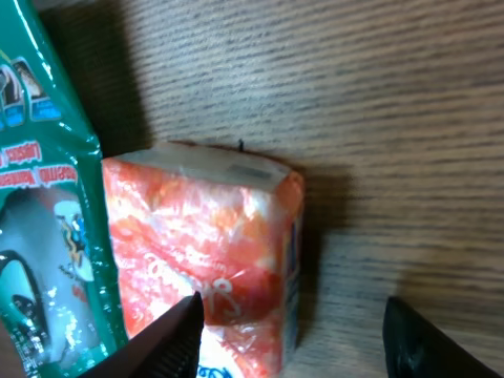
approach-axis distance from fingertips to the mint-green plastic packet (meters):
0.049
the mint-green plastic packet offset left or right of the jaws (meters):
left 0.112
